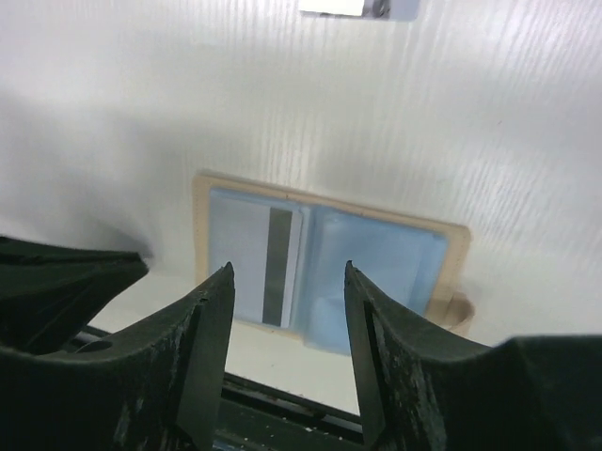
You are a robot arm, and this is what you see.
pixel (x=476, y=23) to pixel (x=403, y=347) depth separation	0.086m
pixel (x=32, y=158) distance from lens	0.250m
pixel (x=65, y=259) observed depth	0.205m
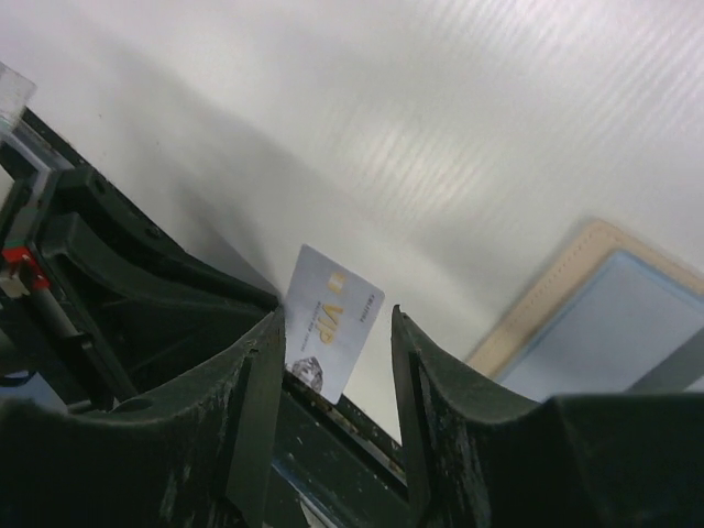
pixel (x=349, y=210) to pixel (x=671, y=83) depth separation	0.075m
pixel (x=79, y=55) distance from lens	0.281m
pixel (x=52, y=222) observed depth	0.163m
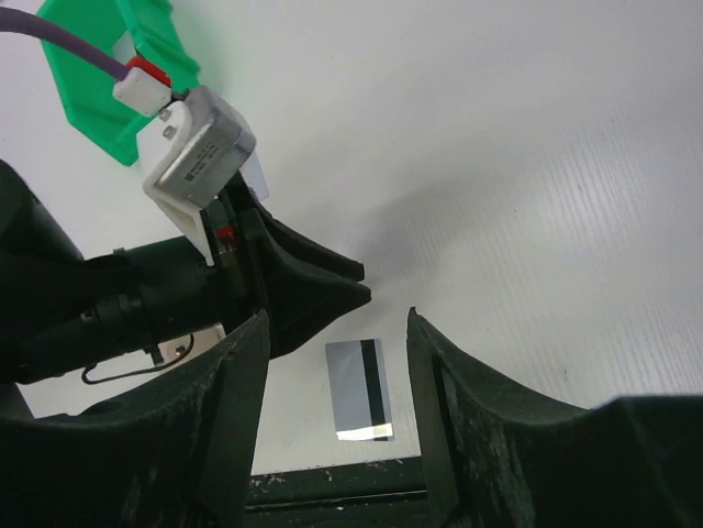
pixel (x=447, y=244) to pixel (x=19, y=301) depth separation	0.173m
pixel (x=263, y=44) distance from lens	0.422m
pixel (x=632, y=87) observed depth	0.292m
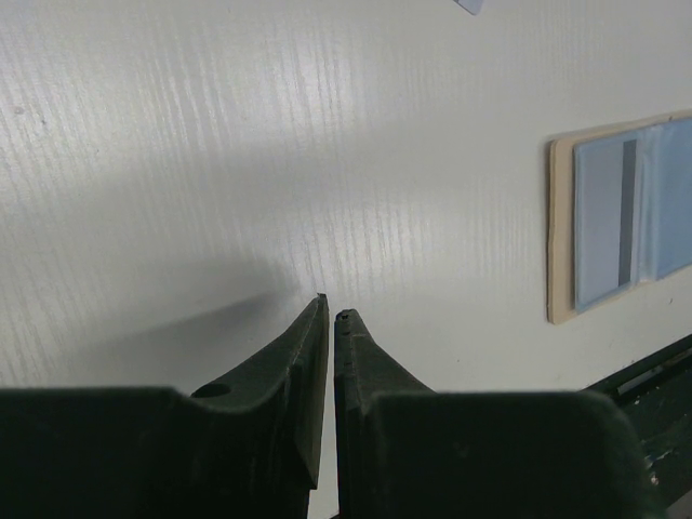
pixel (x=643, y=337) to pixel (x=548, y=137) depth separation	0.076m
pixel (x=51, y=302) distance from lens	0.137m
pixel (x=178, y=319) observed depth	0.156m
